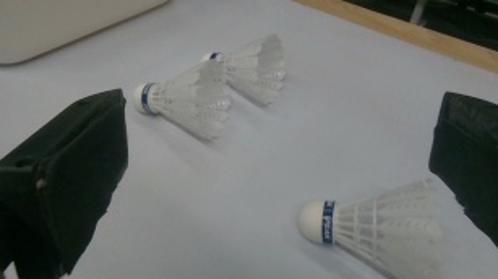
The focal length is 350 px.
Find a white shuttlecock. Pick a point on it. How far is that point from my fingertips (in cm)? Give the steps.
Where the fingertips would meet: pixel (270, 109), depth: about 11.2 cm
White shuttlecock: pixel (385, 229), depth: about 19.3 cm
Ahead = object depth - fingertip depth = 19.3 - 11.2 = 8.1 cm
Right of the fingertips: about 7.0 cm
Down from the fingertips: about 7.1 cm
Total distance = sqrt(ahead^2 + right^2 + down^2) = sqrt(8.1^2 + 7.0^2 + 7.1^2) = 12.8 cm
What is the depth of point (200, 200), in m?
0.246
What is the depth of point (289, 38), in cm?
42.6
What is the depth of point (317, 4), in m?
0.546
